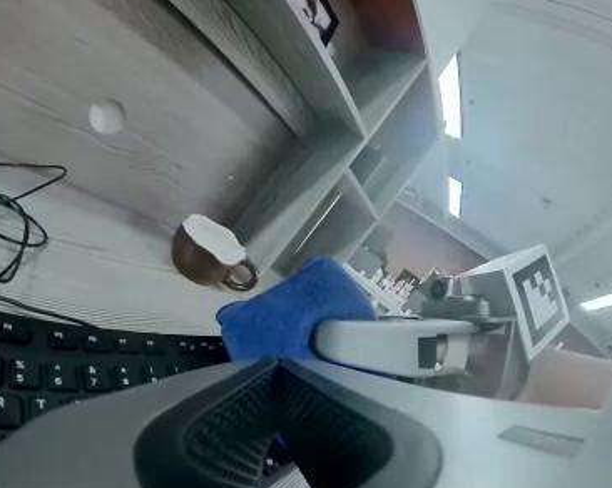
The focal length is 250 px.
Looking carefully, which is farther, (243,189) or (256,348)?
(243,189)

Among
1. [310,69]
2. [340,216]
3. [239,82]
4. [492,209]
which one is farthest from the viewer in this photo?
[492,209]

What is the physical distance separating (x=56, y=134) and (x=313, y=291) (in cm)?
36.9

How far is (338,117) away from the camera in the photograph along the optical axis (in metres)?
0.411

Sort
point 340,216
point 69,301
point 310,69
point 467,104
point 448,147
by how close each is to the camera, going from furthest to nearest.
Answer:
point 448,147 → point 467,104 → point 340,216 → point 310,69 → point 69,301

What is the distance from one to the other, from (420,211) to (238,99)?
17.465 ft

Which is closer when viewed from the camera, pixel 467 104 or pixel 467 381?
pixel 467 381

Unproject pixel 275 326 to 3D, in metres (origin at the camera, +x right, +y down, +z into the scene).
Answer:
(-0.019, 0.053, 0.157)

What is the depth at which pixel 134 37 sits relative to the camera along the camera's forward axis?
21.8 centimetres

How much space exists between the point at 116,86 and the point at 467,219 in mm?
5535

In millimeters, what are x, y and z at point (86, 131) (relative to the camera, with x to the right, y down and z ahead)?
(-288, -151, 243)

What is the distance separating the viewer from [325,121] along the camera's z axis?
46.2 centimetres

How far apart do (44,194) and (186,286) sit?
0.696 feet

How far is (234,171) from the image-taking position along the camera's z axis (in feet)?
1.462

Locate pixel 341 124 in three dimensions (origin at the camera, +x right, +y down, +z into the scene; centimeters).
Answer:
(6.8, -21.3, 42.7)

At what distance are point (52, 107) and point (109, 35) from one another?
0.378 feet

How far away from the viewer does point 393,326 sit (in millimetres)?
147

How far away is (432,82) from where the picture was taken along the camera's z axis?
0.454 meters

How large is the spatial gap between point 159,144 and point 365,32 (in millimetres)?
462

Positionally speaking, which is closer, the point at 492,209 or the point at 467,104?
the point at 467,104

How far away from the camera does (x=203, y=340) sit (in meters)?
0.194

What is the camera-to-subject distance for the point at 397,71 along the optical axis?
1.386 ft

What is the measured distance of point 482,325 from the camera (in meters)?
0.151
